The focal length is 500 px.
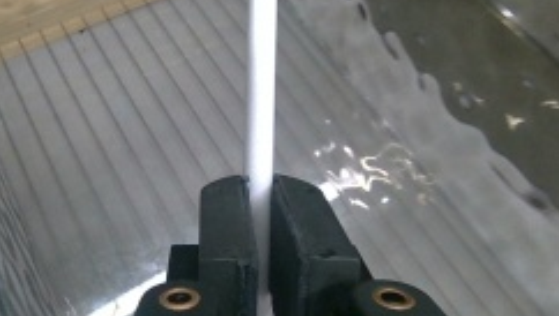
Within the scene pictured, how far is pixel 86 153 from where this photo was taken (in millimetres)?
193

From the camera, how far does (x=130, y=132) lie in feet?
0.66

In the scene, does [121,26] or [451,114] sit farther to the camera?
[121,26]

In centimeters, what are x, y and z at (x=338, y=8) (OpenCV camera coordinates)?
(2.3, -6.2, 21.6)

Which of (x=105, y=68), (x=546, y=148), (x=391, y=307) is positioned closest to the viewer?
(x=391, y=307)

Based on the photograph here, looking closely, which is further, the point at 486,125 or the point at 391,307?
the point at 486,125

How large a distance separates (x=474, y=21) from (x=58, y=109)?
15.7 centimetres

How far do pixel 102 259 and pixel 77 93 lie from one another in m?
0.08

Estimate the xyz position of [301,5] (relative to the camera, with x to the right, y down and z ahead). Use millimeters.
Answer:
(9, -70, 237)

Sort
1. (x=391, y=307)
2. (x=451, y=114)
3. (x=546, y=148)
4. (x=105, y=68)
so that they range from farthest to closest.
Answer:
(x=105, y=68)
(x=451, y=114)
(x=546, y=148)
(x=391, y=307)

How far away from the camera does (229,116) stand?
210 mm

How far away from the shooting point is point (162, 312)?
0.07 meters

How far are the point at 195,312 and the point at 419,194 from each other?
5.97 inches

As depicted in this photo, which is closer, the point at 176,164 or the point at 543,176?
the point at 543,176

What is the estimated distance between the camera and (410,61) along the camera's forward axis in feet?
0.63

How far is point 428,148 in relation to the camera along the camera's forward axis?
0.665ft

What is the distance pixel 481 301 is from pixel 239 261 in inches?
5.42

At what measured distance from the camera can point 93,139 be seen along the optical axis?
0.20m

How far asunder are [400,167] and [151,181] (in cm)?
9.9

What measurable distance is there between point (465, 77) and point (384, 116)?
1.85 inches

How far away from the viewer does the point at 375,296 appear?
7.3 centimetres

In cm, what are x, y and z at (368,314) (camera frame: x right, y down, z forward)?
(1.2, 2.1, 6.9)

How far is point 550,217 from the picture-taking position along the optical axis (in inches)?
6.65
